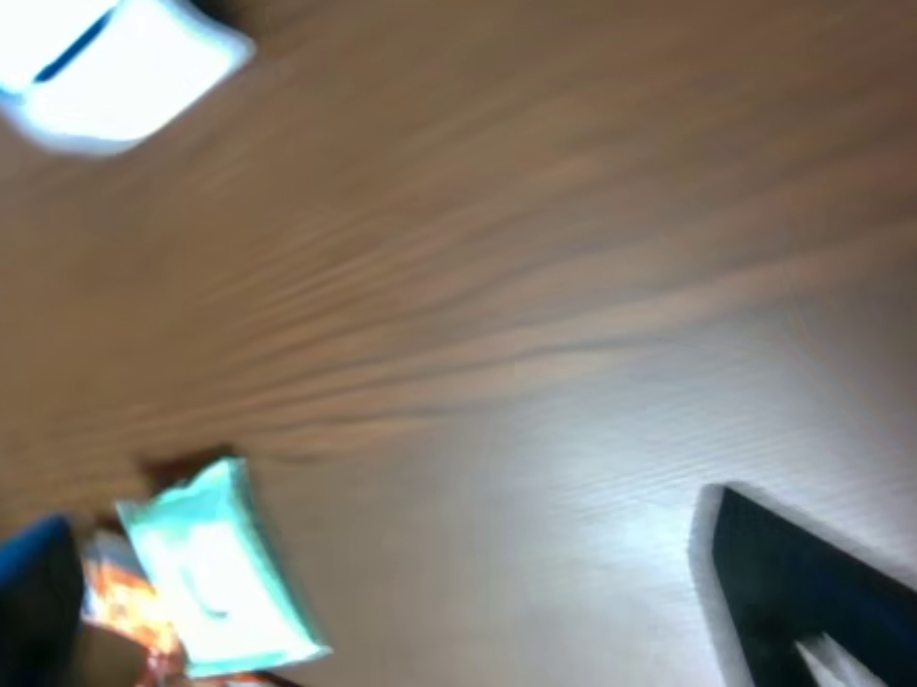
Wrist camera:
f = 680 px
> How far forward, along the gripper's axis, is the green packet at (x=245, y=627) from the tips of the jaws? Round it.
about 8 in
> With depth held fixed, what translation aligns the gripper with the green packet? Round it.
3 in left and 10 in down
